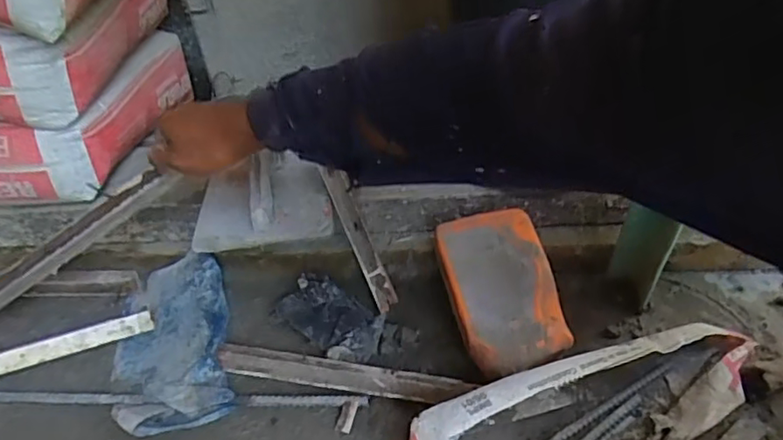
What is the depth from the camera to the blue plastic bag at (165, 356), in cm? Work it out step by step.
Edge pixels: (187, 255), (186, 429)
Real size across the view: about 18.9 cm
Size in pixels = sqrt((187 - 186)^2 + (429 - 255)^2) = 174 px
Focal length: about 610 px
Distance from the camera = focal length * real size / size in pixels = 610 * 18.9 / 174 = 66.3 cm
